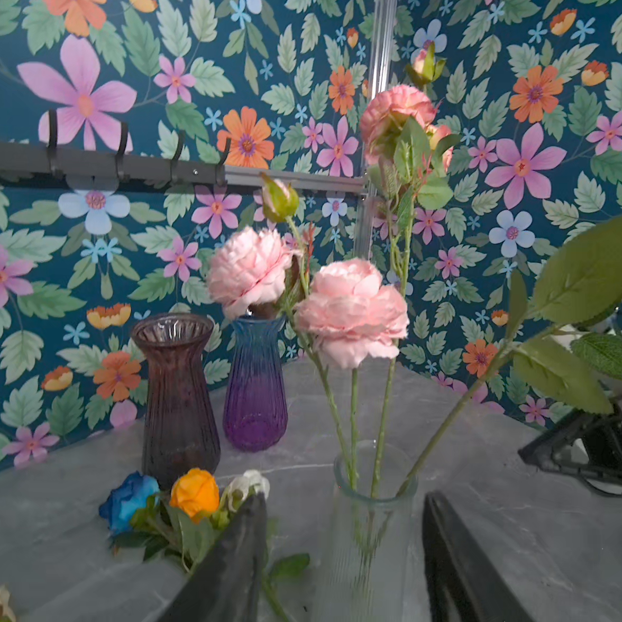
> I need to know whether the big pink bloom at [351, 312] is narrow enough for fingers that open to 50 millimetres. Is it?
nope
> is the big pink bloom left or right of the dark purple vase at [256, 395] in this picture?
right
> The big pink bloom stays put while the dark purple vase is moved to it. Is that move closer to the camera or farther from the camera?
closer
